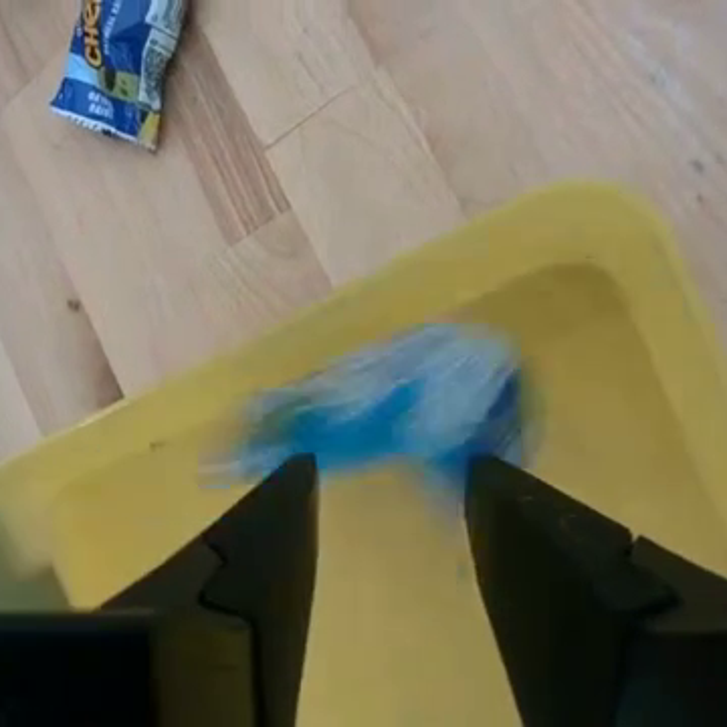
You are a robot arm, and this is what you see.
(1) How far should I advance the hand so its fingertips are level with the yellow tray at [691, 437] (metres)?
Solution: 0.060 metres
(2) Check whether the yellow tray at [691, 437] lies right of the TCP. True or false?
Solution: true
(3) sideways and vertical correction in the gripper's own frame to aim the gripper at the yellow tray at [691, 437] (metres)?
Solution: 0.085 metres to the right, 0.022 metres down
